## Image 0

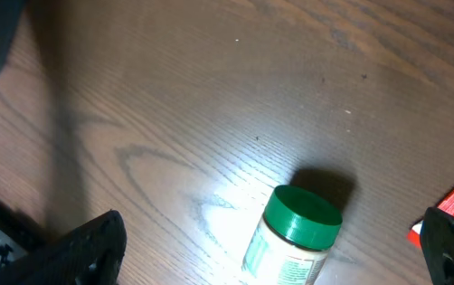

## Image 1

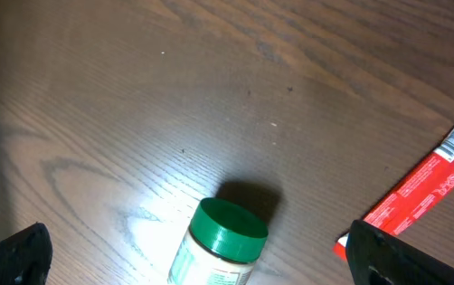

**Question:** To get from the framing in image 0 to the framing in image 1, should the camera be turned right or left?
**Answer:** right

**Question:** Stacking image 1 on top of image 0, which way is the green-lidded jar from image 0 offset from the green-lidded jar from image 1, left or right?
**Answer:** right

